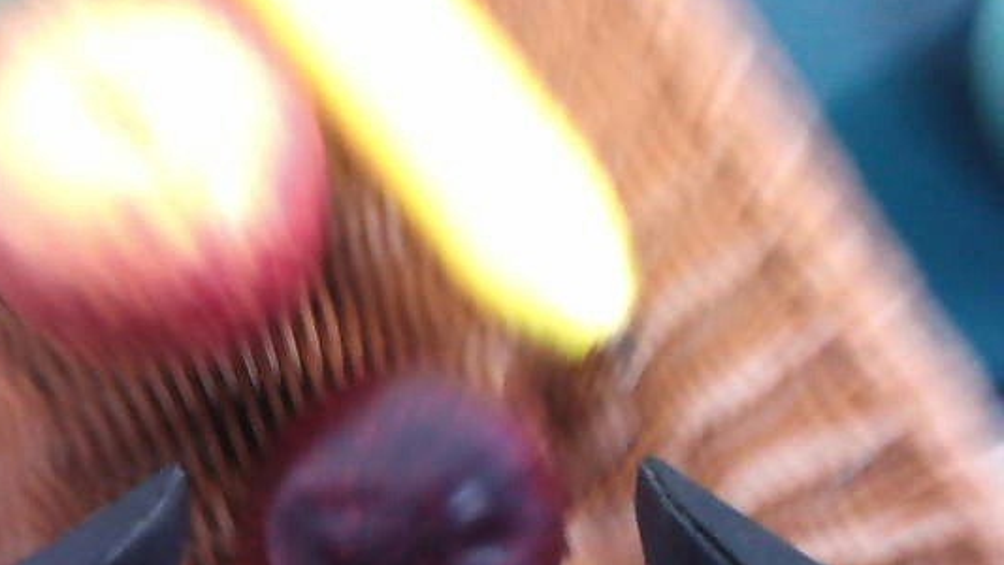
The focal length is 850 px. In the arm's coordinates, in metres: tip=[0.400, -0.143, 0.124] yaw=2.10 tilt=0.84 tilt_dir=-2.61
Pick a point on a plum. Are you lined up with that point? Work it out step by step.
Plum: at (413, 564)
Spot straight below the gripper: (422, 512)
Error right in the image ≈ -0.002 m
Error up in the image ≈ -0.007 m
Image right, in the arm's axes = (cos(yaw), sin(yaw)) = (cos(2.10), sin(2.10)) = (-0.505, 0.863)
Image up, in the arm's axes = (-sin(yaw), cos(yaw)) = (-0.863, -0.505)
Move = error right × image right + error up × image up = -0.002 × (-0.505, 0.863) + (-0.007) × (-0.863, -0.505) = (0.007, 0.002) m
New position = tip + move = (0.400, -0.143) + (0.007, 0.002) = (0.407, -0.141) m
Distance to move = √(0.007² + 0.002²) = 0.007 m
Lined up (within 0.02 m)? 0.007 < 0.02, so yes
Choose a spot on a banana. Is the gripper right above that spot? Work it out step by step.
Banana: at (421, 91)
Spot straight below the gripper: (422, 512)
Error right in the image ≈ 0.000 m
Error up in the image ≈ 0.094 m
Image right, in the arm's axes = (cos(yaw), sin(yaw)) = (cos(2.10), sin(2.10)) = (-0.505, 0.863)
Image up, in the arm's axes = (-sin(yaw), cos(yaw)) = (-0.863, -0.505)
Move = error right × image right + error up × image up = 0.000 × (-0.505, 0.863) + 0.094 × (-0.863, -0.505) = (-0.081, -0.047) m
New position = tip + move = (0.400, -0.143) + (-0.081, -0.047) = (0.319, -0.190) m
Distance to move = √((-0.081)² + (-0.047)²) = 0.094 m
Lined up (within 0.02 m)? 0.094 ≥ 0.02, so no
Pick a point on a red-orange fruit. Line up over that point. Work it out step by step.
Red-orange fruit: at (127, 159)
Spot straight below the gripper: (422, 512)
Error right in the image ≈ -0.051 m
Error up in the image ≈ 0.058 m
Image right, in the arm's axes = (cos(yaw), sin(yaw)) = (cos(2.10), sin(2.10)) = (-0.505, 0.863)
Image up, in the arm's axes = (-sin(yaw), cos(yaw)) = (-0.863, -0.505)
Move = error right × image right + error up × image up = -0.051 × (-0.505, 0.863) + 0.058 × (-0.863, -0.505) = (-0.024, -0.073) m
New position = tip + move = (0.400, -0.143) + (-0.024, -0.073) = (0.376, -0.216) m
Distance to move = √((-0.024)² + (-0.073)²) = 0.077 m
Lined up already (within 0.02 m)? 0.077 ≥ 0.02, so no
